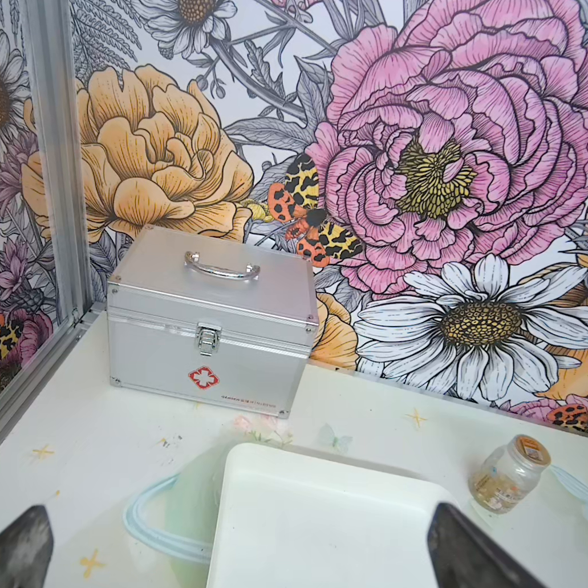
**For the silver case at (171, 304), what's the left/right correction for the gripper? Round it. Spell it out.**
Nine centimetres left.

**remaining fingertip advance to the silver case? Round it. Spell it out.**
Thirty-four centimetres.

